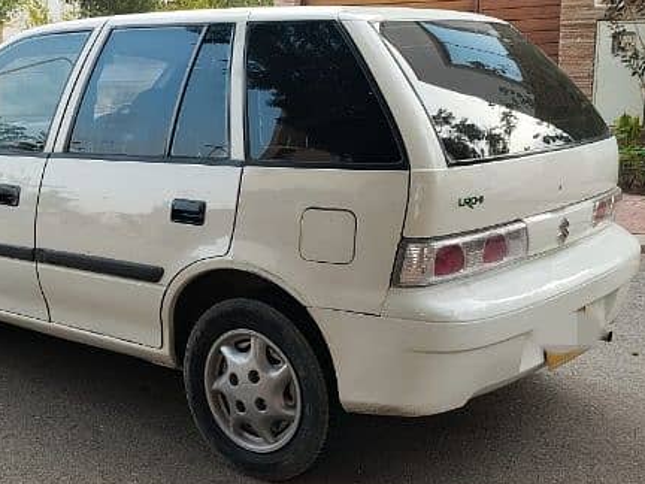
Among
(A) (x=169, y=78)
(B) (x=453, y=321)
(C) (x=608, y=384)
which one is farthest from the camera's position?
(C) (x=608, y=384)

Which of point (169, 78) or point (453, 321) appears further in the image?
point (169, 78)

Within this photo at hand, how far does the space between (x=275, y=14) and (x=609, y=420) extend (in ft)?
6.97

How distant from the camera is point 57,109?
4.45 meters

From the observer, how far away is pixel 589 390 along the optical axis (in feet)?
16.0

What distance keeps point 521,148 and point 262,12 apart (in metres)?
1.06

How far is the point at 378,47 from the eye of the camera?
371cm

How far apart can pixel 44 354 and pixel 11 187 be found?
1.18m

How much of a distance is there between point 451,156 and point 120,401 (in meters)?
1.97

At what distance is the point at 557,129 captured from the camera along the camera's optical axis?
4167 millimetres

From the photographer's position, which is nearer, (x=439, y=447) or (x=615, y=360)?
(x=439, y=447)

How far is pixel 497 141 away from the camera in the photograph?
12.5 feet

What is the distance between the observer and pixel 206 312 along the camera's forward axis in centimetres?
393

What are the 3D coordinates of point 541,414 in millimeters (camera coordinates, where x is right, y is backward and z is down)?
(900, -4588, 712)

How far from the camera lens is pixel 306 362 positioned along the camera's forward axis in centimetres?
367

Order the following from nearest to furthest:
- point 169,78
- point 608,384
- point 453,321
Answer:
point 453,321
point 169,78
point 608,384

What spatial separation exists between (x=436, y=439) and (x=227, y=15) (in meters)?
1.82

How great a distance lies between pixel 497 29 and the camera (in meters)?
4.49

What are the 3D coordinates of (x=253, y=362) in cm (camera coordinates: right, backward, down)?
(-25, -384, 42)

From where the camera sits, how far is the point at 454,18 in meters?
4.29

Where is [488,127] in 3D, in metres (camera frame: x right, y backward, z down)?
(0.57, -3.81, -0.39)

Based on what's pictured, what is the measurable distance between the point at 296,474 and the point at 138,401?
44.6 inches

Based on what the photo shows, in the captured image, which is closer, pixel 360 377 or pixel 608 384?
pixel 360 377
